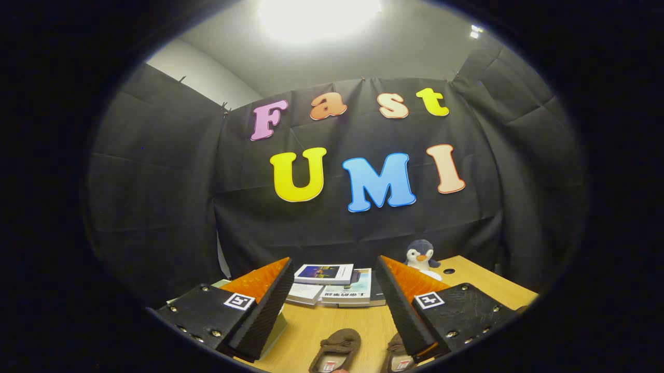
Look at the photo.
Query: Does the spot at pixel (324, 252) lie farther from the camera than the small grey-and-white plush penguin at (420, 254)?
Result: Yes.
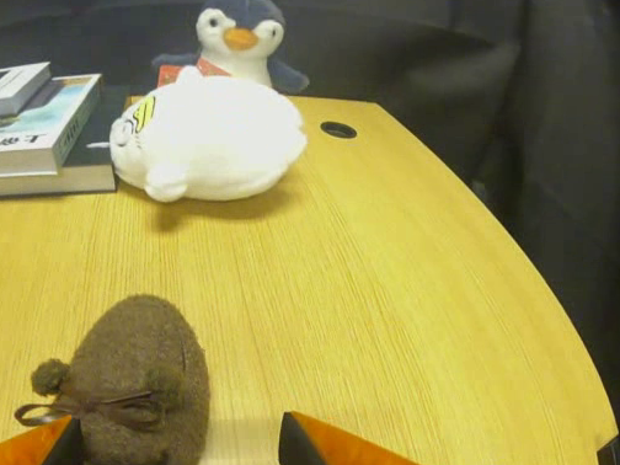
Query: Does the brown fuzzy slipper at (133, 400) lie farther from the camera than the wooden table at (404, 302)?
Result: No.
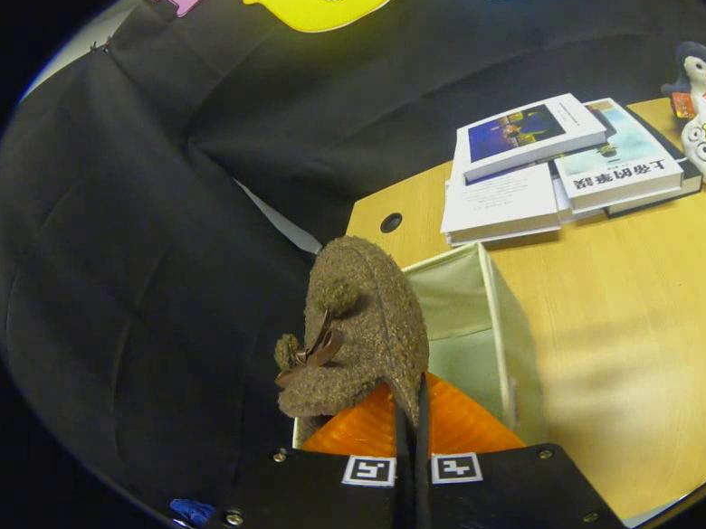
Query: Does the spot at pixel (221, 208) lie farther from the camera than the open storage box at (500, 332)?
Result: Yes.
